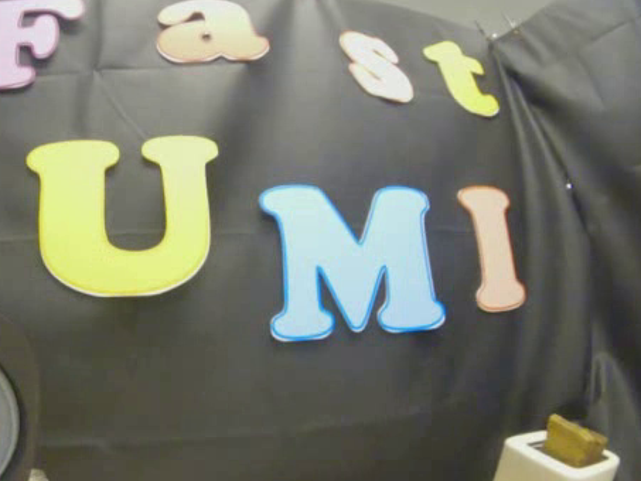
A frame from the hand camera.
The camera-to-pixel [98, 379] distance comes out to 64 cm.
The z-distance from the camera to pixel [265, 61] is 97 cm.
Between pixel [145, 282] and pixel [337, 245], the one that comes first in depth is pixel [145, 282].
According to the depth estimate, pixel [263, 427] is 74 cm from the camera.
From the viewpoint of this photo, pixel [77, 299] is 66 cm away.
